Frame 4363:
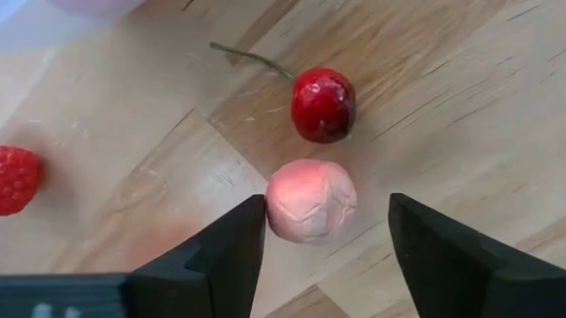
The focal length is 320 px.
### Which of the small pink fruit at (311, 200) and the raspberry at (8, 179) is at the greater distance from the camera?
raspberry

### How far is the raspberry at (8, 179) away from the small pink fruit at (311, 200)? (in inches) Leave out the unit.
4.5

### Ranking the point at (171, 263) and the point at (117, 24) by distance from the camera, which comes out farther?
point at (117, 24)

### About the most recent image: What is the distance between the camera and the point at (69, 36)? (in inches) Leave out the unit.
4.5

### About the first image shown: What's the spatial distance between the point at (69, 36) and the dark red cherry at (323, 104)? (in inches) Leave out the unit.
3.7

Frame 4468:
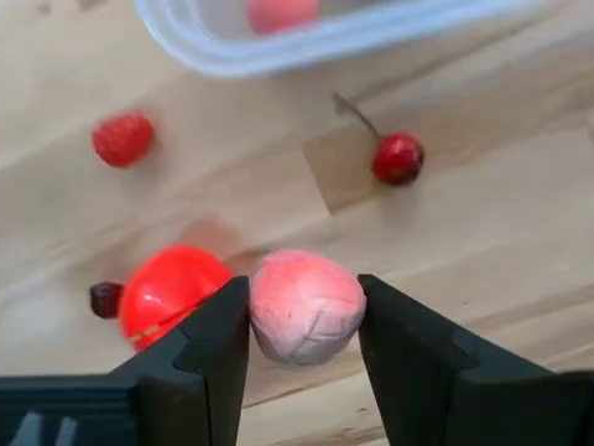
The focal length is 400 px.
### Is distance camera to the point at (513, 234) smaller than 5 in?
No.

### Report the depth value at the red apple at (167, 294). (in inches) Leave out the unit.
6.5

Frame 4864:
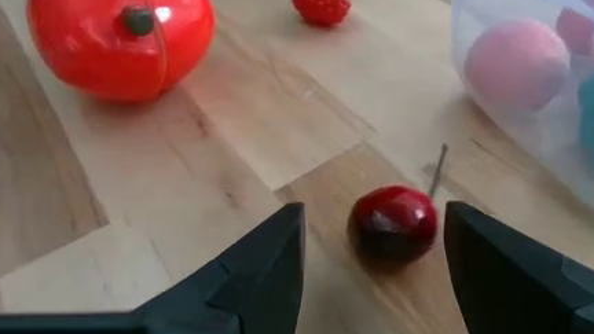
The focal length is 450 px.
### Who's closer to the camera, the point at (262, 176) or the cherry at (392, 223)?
cherry at (392, 223)

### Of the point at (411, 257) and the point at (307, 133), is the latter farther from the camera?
Yes.

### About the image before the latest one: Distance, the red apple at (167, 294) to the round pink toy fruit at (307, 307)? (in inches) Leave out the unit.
3.8

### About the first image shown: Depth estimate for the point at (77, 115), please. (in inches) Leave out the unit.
5.0

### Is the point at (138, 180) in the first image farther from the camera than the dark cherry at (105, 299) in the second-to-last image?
No.

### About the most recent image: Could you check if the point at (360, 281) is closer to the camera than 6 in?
Yes.

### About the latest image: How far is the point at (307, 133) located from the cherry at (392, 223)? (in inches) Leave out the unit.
2.3

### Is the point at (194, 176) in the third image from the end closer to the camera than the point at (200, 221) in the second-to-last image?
Yes.

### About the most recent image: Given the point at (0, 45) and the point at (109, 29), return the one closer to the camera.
point at (109, 29)

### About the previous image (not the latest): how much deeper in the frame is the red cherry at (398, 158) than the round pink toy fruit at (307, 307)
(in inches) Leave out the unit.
3.3

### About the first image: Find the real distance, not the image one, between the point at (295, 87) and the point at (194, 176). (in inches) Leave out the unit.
2.3

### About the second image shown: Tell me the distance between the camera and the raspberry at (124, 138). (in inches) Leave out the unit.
6.9

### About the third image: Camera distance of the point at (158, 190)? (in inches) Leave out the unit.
5.7

